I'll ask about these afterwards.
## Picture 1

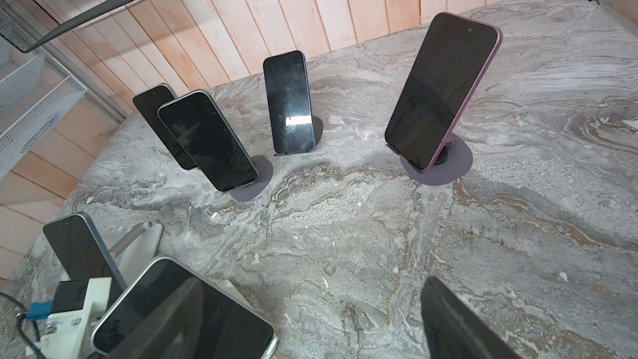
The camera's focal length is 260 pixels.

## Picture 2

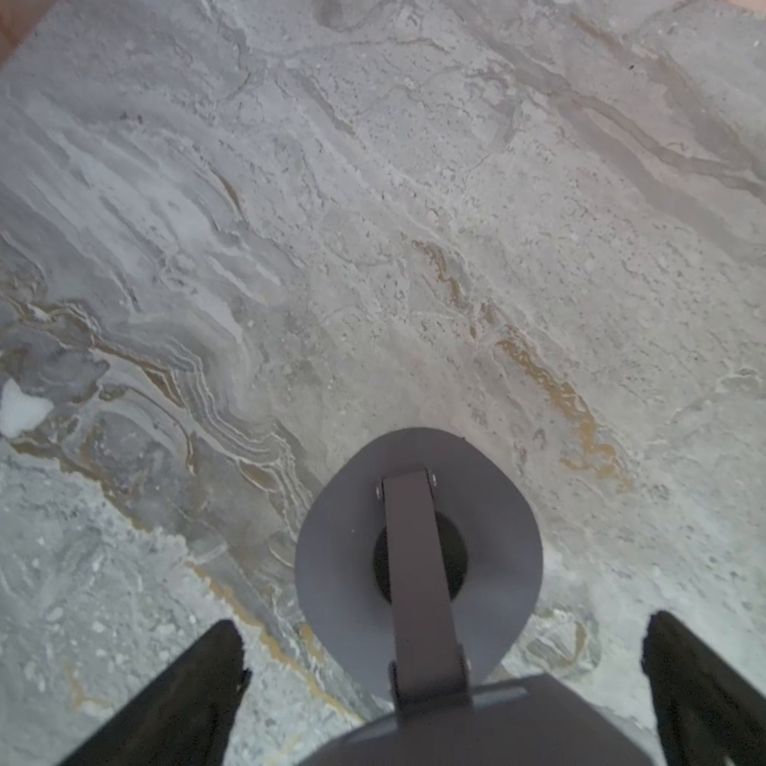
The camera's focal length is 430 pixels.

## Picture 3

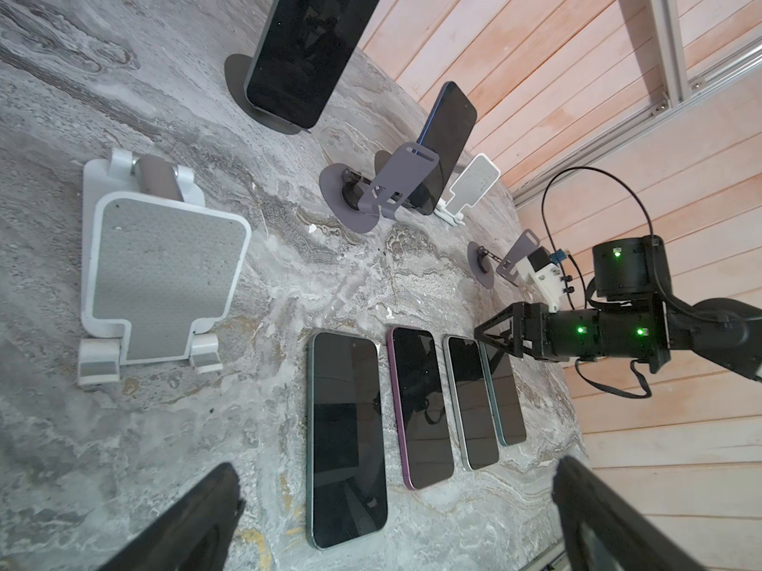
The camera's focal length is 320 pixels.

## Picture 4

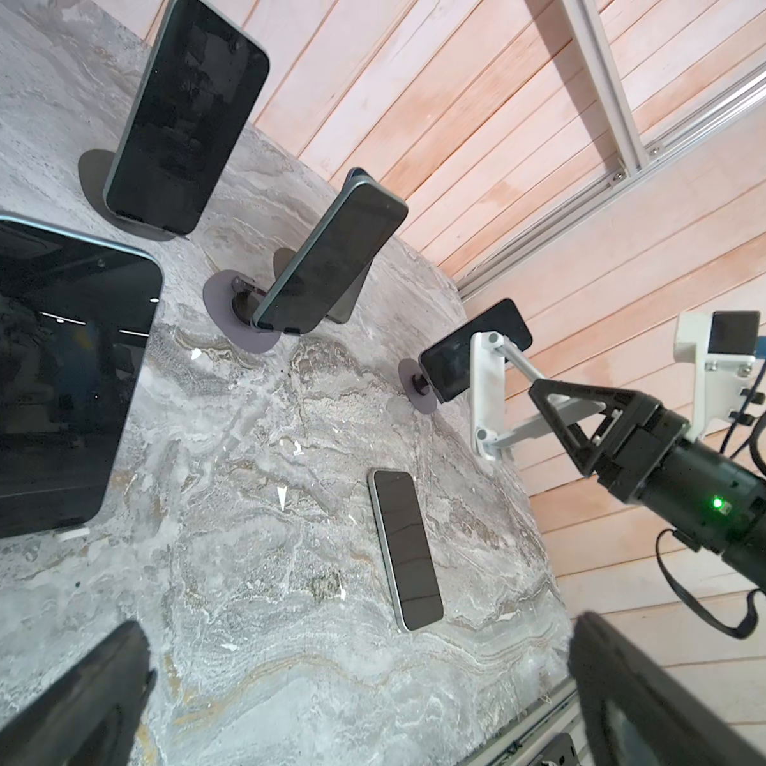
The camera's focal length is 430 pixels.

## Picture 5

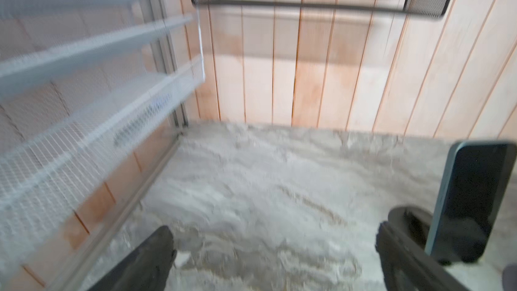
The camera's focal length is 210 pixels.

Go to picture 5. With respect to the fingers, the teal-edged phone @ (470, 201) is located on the right.
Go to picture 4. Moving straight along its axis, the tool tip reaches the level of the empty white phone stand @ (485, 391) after 11.7 in.
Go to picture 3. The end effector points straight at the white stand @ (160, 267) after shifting 4.6 in to the left and 1.1 in up.
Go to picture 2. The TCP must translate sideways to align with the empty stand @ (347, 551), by 1.3 in to the left.
